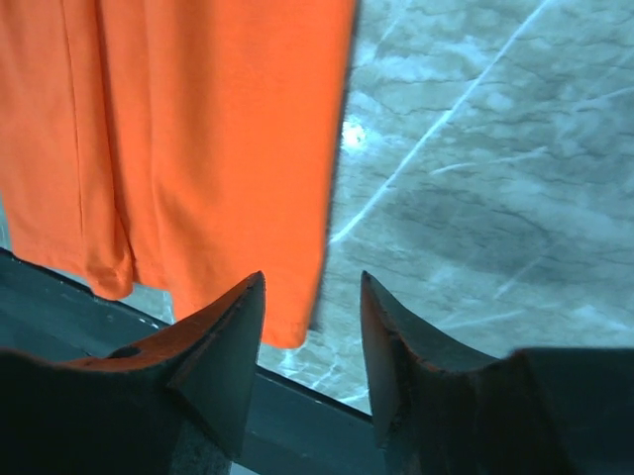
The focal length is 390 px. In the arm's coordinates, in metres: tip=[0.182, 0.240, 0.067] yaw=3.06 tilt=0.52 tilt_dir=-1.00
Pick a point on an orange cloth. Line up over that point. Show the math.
Orange cloth: pixel (168, 126)
Going straight down, the gripper lands at: (353, 223)
Gap right in the picture ≈ -0.093 m
Gap up in the picture ≈ 0.047 m
Picture right, in the arm's axes = (cos(yaw), sin(yaw)) = (cos(3.06), sin(3.06)) = (-0.997, 0.082)
Picture up, in the arm's axes = (-sin(yaw), cos(yaw)) = (-0.082, -0.997)
Move = gap right * picture right + gap up * picture up = -0.093 * (-0.997, 0.082) + 0.047 * (-0.082, -0.997) = (0.089, -0.054) m
Target = tip + move = (0.182, 0.240) + (0.089, -0.054) = (0.271, 0.186) m
Distance to move = sqrt(0.089^2 + (-0.054)^2) = 0.104 m
Lined up already (within 0.02 m)? 0.104 >= 0.02, so no
